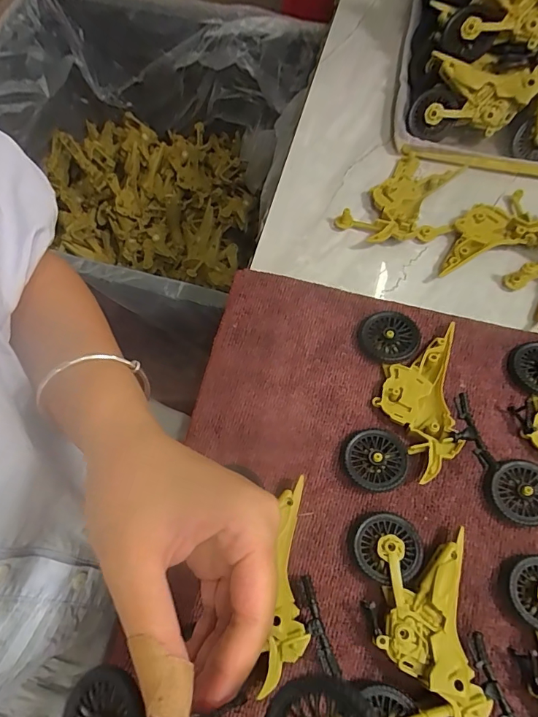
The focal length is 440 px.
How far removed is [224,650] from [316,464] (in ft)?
0.42

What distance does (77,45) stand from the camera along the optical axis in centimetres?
67.3

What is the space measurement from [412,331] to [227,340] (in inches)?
4.72

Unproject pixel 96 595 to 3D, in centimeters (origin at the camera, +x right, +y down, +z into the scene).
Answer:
(-12.4, 17.1, 29.0)

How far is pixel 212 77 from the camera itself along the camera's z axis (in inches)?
26.79

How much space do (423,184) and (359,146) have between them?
6.6cm

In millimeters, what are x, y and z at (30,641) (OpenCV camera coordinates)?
(-152, 181, 253)

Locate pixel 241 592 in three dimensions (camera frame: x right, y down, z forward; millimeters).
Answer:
(-10, 85, 148)

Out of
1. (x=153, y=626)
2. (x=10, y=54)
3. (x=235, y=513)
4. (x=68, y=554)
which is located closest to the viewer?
(x=153, y=626)

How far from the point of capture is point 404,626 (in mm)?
204

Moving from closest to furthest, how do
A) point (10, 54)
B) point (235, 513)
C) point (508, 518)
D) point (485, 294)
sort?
1. point (235, 513)
2. point (508, 518)
3. point (485, 294)
4. point (10, 54)

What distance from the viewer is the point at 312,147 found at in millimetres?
377

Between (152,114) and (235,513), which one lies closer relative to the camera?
(235,513)

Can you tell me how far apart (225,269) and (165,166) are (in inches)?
8.49

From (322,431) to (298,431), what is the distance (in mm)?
15

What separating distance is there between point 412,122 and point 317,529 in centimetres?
33.0

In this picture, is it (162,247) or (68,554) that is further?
(162,247)

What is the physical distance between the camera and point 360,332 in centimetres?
29.4

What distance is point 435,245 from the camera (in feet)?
1.11

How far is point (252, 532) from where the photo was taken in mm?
152

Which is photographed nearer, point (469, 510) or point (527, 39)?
point (469, 510)

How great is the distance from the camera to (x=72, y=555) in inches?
10.93

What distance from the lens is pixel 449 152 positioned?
0.37m
